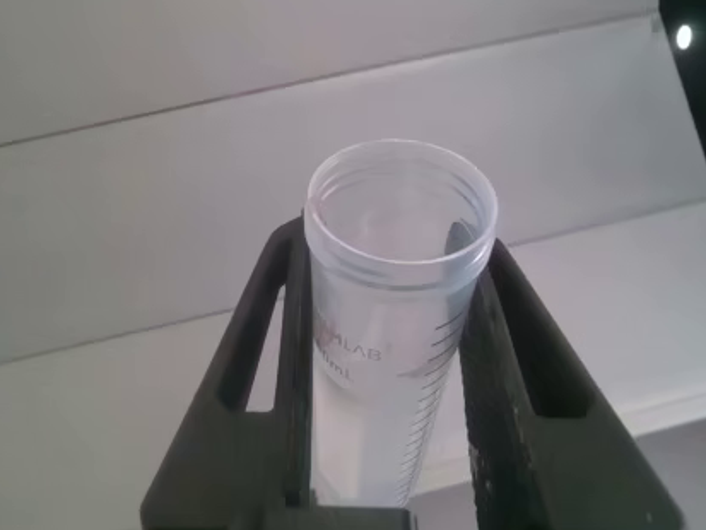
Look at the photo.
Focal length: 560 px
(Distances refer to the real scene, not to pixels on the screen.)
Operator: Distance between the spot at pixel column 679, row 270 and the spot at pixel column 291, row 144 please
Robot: 72.0 centimeters
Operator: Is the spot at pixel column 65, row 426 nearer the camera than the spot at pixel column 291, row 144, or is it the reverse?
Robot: the spot at pixel column 65, row 426
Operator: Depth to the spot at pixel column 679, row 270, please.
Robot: 95.8 centimeters
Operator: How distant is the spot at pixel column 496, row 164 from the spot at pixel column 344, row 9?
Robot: 41.7 centimeters
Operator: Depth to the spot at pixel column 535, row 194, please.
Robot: 110.4 centimeters
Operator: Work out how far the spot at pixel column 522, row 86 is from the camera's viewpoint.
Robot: 112.8 centimeters
